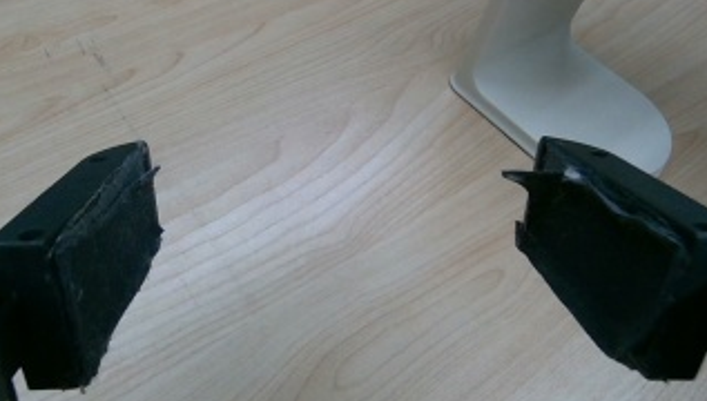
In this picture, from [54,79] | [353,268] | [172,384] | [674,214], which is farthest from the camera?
[54,79]

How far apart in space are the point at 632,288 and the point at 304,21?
1.029 ft

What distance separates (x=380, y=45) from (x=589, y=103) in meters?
0.143

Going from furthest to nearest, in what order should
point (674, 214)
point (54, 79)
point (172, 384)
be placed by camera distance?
point (54, 79) → point (172, 384) → point (674, 214)

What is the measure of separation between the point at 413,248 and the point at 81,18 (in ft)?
0.890

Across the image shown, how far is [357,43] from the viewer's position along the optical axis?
34.2cm

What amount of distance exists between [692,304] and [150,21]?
1.123 feet

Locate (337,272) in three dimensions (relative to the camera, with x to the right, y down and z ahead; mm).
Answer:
(-8, 35, 240)

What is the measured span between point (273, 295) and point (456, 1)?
0.941ft

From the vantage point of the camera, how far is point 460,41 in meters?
0.360

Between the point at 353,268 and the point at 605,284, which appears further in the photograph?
the point at 353,268

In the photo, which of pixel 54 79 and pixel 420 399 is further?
pixel 54 79

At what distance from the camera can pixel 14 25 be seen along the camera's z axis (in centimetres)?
30.0

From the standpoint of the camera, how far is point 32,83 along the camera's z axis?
27.5 cm

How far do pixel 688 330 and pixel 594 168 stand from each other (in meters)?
0.029

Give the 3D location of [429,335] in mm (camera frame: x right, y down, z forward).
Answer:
(34, 62, 231)

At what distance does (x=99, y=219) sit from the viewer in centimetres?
7.7

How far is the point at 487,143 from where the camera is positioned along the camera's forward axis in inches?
12.02

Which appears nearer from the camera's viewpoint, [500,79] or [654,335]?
[654,335]

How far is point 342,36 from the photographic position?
343 mm

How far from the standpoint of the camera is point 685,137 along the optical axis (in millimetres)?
338

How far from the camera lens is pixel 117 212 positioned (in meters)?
0.083

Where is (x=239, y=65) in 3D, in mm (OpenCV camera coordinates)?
(-75, -89, 310)
